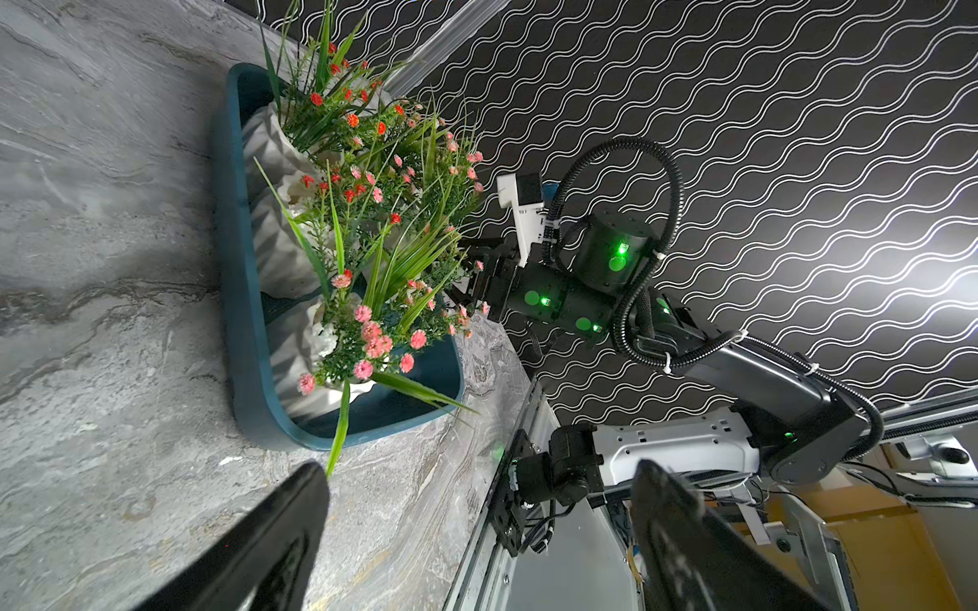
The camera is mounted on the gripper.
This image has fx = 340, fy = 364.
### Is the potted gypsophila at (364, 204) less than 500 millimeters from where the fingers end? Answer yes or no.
yes

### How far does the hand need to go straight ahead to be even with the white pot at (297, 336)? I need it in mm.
151 millimeters

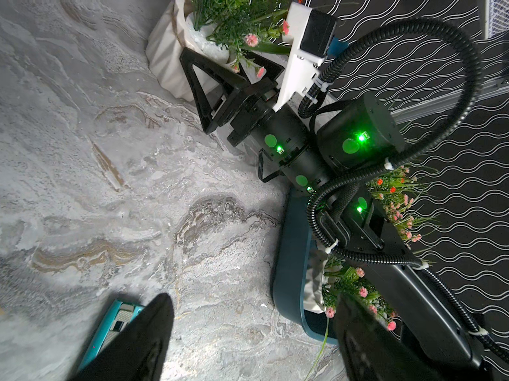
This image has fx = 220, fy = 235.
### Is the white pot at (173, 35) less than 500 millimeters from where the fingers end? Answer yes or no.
yes

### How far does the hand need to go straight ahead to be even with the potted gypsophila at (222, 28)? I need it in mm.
211 millimeters

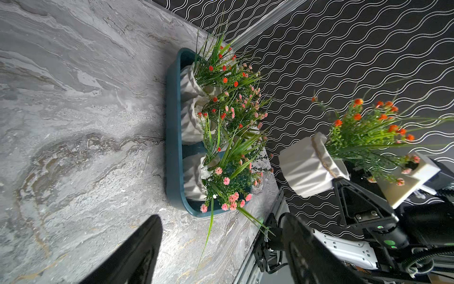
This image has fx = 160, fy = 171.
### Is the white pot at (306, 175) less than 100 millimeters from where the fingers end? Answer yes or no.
no

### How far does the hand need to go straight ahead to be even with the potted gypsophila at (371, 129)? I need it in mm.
173 millimeters

